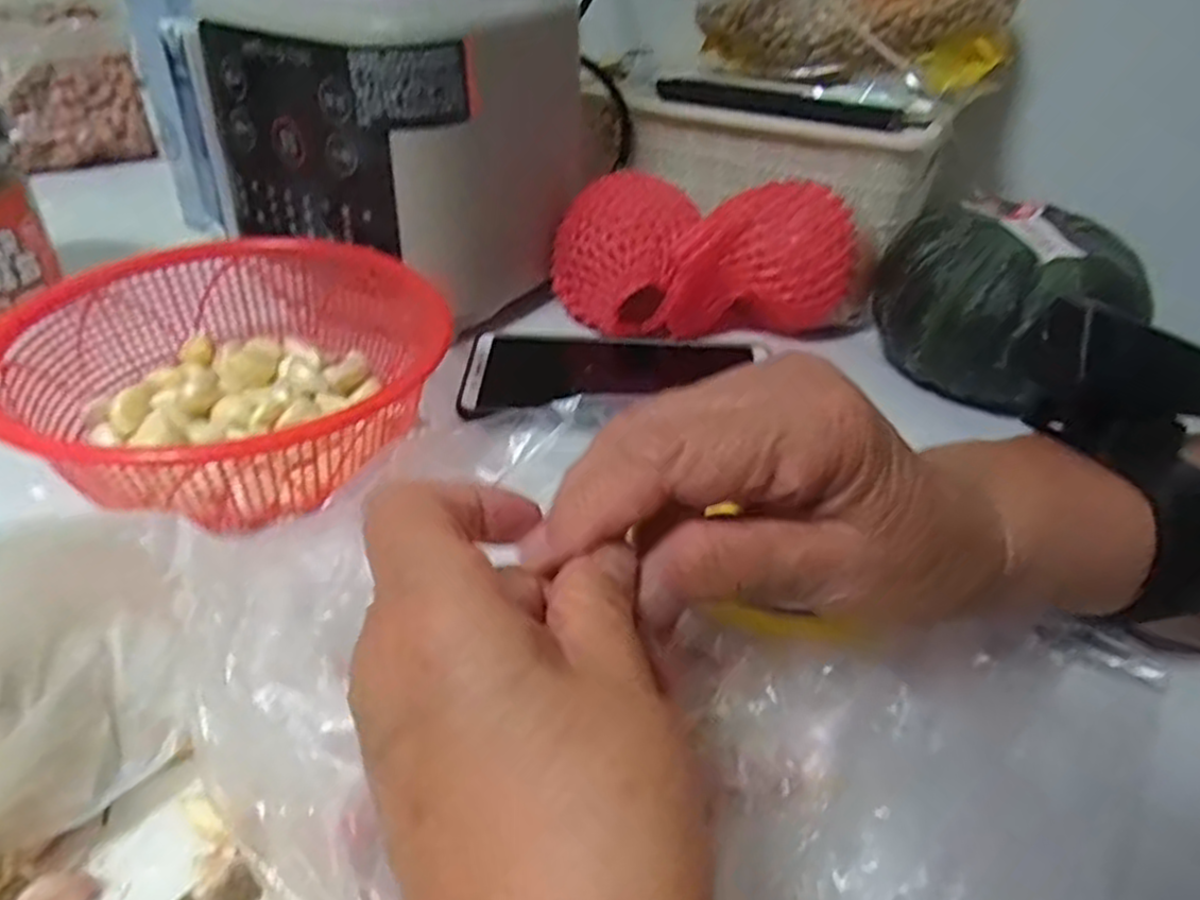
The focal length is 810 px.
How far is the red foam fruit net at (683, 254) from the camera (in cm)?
43.8
